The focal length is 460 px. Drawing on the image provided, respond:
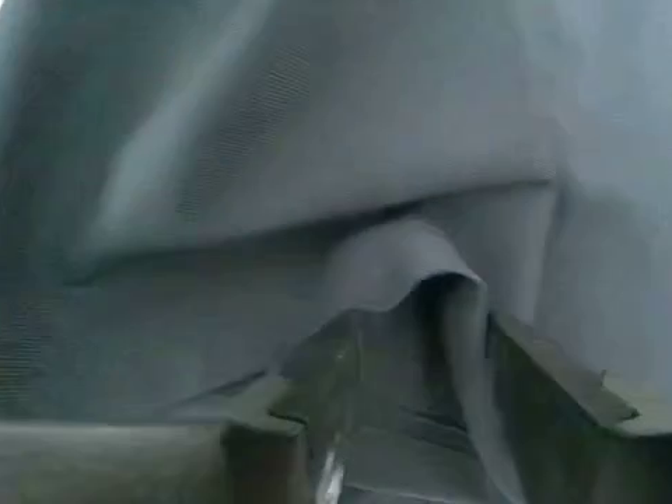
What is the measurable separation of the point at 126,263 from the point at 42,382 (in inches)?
1.36

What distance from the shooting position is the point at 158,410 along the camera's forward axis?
0.123 m

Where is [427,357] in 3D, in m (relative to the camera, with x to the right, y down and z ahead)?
(0.024, 0.028, 0.118)

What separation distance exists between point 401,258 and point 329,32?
2.86 inches

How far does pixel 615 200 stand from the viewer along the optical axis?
0.153 metres

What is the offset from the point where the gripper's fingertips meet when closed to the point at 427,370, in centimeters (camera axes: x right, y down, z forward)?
(0.3, 1.2, 1.0)

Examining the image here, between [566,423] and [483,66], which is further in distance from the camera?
[483,66]

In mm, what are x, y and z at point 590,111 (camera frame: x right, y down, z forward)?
(93, -52, 158)

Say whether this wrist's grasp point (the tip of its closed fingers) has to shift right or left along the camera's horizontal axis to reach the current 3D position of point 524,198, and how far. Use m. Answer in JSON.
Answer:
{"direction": "right", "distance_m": 0.041}

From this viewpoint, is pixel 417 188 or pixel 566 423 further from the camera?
pixel 417 188

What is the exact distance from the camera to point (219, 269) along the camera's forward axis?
5.13 inches

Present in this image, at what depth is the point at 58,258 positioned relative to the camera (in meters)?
0.122

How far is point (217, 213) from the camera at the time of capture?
128 mm

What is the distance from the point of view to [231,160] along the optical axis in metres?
0.129

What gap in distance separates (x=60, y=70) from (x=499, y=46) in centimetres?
13.2

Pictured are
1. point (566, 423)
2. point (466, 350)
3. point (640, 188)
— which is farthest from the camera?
point (640, 188)

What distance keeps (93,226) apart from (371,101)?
3.36 inches

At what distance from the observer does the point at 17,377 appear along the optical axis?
11.6 cm

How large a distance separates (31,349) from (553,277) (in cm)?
15.1

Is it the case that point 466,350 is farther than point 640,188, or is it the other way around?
point 640,188

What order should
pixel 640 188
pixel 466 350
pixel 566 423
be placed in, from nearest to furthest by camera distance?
1. pixel 566 423
2. pixel 466 350
3. pixel 640 188

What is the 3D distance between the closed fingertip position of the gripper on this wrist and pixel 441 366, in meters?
0.017

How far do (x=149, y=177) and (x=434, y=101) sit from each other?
0.088 meters

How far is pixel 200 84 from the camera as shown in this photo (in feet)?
0.424

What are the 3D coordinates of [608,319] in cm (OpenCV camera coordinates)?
(9.4, 2.3, 14.8)

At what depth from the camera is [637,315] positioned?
15.0cm

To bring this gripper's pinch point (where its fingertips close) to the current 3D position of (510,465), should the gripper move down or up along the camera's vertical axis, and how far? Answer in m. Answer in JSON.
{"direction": "down", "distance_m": 0.030}
